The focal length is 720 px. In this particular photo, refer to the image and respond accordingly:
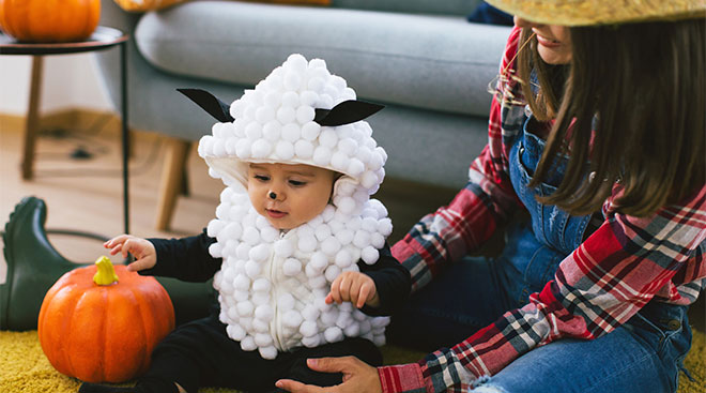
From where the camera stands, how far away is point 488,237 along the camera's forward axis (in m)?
1.21

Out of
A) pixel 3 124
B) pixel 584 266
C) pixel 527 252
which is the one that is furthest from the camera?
pixel 3 124

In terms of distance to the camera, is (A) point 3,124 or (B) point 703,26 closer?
(B) point 703,26

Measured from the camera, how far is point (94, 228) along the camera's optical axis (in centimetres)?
178

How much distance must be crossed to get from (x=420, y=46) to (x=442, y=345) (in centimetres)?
57

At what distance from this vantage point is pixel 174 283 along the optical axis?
3.99 ft

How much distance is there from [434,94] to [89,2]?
26.6 inches

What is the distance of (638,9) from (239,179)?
1.89ft

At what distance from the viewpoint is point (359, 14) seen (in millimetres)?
1607

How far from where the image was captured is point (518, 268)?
3.76 feet

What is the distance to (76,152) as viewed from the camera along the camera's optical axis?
2.40 metres

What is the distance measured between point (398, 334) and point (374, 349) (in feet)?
0.55

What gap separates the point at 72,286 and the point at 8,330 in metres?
0.25

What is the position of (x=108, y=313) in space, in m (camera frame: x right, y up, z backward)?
(-0.35, -0.17, -1.03)

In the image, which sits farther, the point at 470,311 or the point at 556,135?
the point at 470,311

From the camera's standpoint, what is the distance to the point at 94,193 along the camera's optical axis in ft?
6.79

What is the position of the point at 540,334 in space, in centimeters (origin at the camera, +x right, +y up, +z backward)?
(25, -18, -95)

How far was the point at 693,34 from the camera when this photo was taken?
0.74m

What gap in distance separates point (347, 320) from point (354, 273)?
0.34 feet

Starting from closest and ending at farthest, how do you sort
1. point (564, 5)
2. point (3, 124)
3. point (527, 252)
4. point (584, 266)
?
point (564, 5)
point (584, 266)
point (527, 252)
point (3, 124)

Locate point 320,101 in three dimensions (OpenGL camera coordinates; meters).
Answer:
(-0.04, 0.13, -0.94)

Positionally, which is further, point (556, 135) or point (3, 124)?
point (3, 124)

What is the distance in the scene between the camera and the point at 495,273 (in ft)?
4.00
